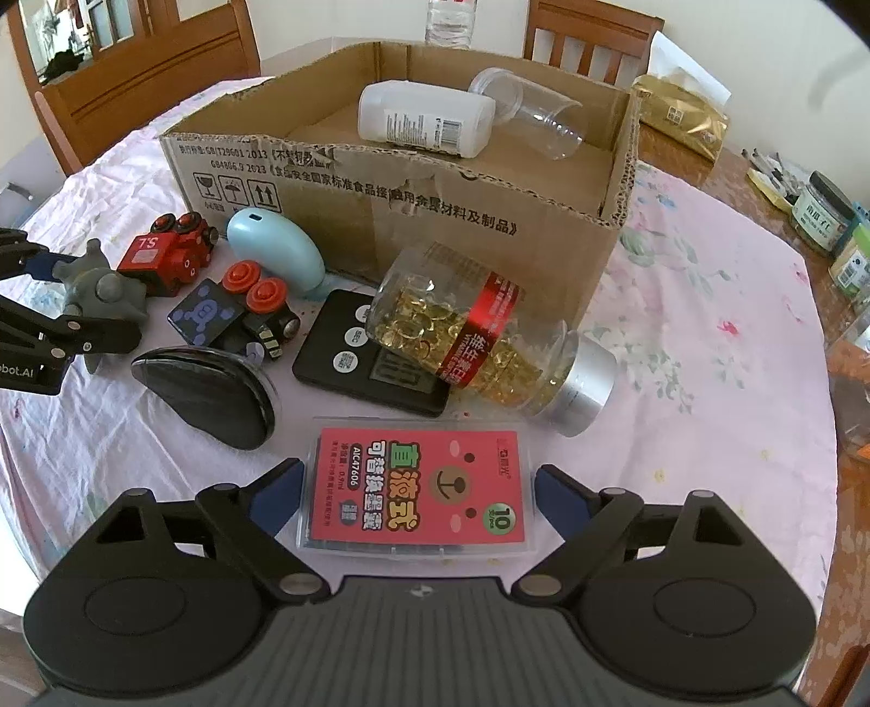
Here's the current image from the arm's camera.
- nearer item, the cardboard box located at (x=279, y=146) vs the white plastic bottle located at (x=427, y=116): cardboard box
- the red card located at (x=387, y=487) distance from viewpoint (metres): 0.14
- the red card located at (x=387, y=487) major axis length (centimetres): 8
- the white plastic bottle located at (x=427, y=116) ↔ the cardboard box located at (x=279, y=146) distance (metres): 0.12
